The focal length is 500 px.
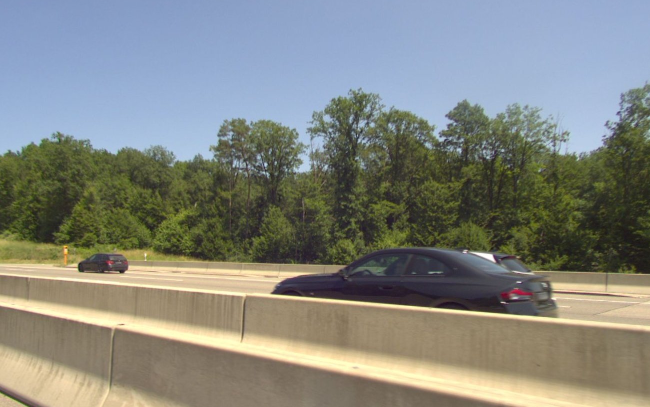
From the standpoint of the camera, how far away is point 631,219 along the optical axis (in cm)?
5295

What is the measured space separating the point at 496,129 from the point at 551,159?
7.32 metres

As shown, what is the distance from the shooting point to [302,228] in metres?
65.4

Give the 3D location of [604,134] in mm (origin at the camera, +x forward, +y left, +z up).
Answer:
(49302, -25703, 6132)

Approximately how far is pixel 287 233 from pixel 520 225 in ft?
92.3

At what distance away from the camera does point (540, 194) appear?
198 ft

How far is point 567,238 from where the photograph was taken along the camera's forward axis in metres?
50.0

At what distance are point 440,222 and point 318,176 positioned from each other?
25275mm

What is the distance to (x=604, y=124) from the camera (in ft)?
164

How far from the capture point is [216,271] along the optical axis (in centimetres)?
3448

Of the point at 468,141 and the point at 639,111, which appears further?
the point at 468,141

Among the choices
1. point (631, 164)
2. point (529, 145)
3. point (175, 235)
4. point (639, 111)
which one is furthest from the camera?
point (175, 235)

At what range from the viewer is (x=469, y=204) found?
6134 cm

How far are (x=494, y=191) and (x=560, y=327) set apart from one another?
69137mm

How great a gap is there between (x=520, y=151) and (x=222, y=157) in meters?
38.7

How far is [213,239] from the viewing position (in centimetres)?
6843

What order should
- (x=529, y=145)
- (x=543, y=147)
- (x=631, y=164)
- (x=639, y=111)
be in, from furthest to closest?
(x=529, y=145)
(x=543, y=147)
(x=631, y=164)
(x=639, y=111)

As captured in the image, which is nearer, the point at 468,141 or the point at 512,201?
the point at 468,141

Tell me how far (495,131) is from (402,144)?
11.1m

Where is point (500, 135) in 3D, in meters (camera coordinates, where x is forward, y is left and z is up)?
(65.94, -21.88, 8.21)

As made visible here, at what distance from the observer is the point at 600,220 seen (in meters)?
55.9

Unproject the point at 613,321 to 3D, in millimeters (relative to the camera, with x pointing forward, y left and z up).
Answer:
(3596, -1979, -795)

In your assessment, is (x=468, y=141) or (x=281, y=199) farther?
(x=281, y=199)
